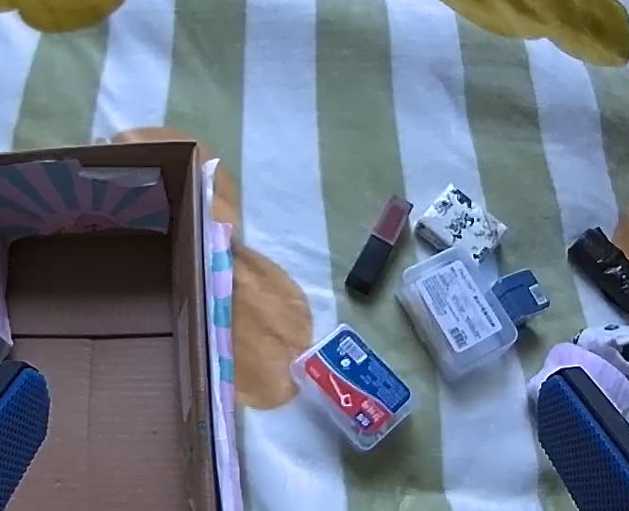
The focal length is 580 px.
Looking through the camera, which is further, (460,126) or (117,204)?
(460,126)

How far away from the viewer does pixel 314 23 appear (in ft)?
1.839

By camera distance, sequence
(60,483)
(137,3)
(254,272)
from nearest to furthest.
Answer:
(60,483) → (254,272) → (137,3)

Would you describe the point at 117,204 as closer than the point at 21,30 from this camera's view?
Yes

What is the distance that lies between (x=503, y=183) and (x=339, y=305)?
0.193 m

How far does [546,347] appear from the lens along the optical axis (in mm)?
429

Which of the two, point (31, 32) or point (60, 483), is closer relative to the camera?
point (60, 483)

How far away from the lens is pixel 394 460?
0.390 metres

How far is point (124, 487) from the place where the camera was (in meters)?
0.353

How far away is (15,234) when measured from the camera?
0.409 metres

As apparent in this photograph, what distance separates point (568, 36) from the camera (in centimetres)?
59.0

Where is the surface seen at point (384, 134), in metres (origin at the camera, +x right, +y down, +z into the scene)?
(0.065, -0.111, 0.525)

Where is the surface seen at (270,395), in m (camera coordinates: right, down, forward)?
(-0.031, 0.099, 0.404)

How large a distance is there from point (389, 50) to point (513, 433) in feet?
1.243

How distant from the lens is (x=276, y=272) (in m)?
0.444

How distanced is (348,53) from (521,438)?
0.390 metres

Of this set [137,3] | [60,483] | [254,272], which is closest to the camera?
[60,483]

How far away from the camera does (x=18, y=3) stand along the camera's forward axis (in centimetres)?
53.8

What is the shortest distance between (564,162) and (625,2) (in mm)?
309

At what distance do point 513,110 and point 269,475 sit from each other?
0.396 metres

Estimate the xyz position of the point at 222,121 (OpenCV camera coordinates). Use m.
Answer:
(-0.083, -0.121, 0.512)

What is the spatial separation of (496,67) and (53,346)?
1.575ft

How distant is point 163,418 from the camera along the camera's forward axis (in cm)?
38.2
